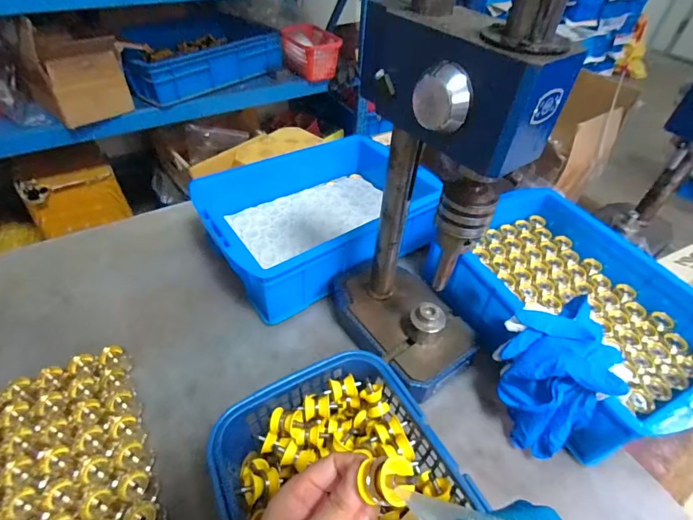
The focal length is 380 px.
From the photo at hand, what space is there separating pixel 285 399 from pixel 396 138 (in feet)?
0.897

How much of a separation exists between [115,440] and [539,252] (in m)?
0.600

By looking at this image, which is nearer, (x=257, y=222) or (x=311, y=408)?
(x=311, y=408)

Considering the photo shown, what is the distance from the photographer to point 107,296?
0.574 meters

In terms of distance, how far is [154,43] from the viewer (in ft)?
3.992

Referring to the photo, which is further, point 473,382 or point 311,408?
point 473,382

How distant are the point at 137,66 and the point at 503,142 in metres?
1.058

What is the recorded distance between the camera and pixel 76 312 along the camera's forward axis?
1.798ft

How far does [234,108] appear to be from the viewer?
1.240 metres

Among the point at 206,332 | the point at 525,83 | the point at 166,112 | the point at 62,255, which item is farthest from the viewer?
the point at 166,112

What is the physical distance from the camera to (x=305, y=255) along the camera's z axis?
1.563ft

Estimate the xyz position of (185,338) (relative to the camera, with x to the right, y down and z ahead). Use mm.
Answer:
(-220, 108, 512)

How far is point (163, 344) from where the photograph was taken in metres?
0.511

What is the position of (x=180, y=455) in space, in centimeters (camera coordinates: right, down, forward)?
(-18.1, 21.5, 40.8)

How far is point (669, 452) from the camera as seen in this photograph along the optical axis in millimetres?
429

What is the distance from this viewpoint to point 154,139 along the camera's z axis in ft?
4.329

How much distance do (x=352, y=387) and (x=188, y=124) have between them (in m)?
1.100

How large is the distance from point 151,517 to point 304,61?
1.223 metres

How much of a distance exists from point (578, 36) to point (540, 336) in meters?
2.093

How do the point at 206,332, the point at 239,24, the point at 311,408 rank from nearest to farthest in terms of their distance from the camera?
the point at 311,408
the point at 206,332
the point at 239,24

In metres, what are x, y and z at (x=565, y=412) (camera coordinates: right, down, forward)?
(0.224, 0.156, 0.378)

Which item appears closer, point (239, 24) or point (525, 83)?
point (525, 83)

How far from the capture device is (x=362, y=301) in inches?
19.97
